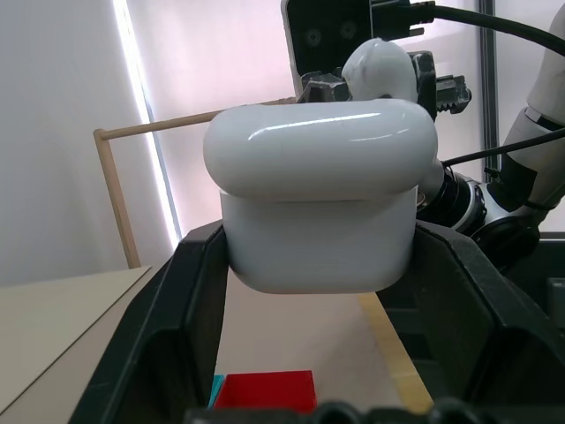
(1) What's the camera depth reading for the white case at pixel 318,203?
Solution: 8.6 centimetres
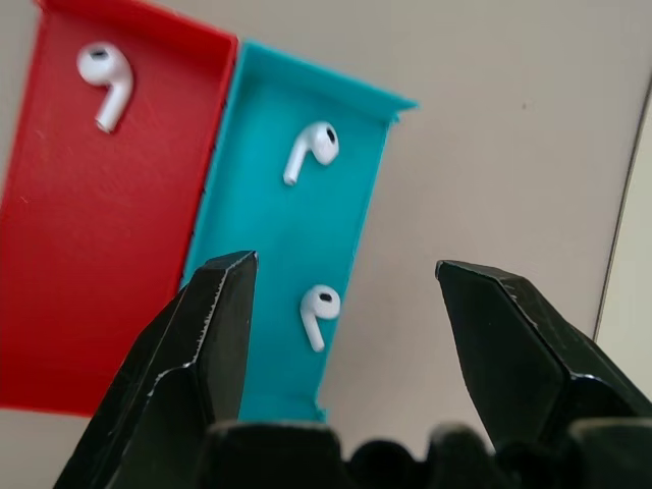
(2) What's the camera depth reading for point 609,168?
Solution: 23.8 centimetres
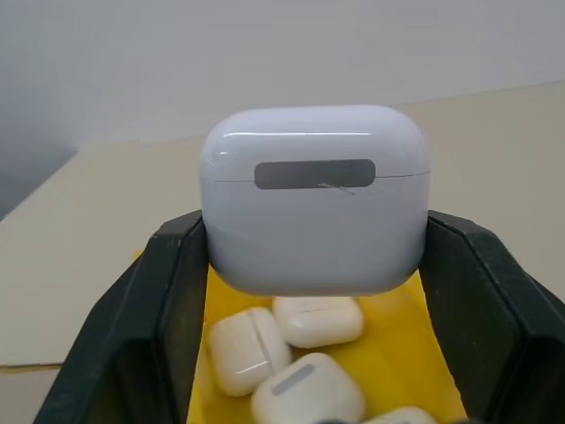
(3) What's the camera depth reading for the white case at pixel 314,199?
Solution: 8.3 centimetres
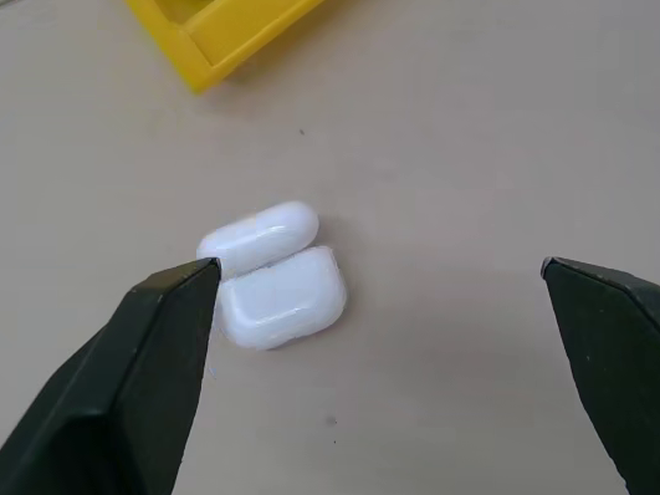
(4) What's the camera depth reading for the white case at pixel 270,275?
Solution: 19.1 centimetres
